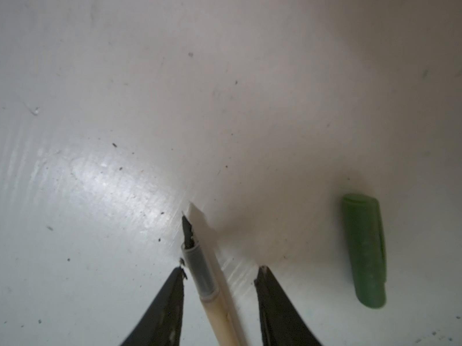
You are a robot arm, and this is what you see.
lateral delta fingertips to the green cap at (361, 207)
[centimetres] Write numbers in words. Right six centimetres
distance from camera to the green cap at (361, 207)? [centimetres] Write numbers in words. Nine centimetres
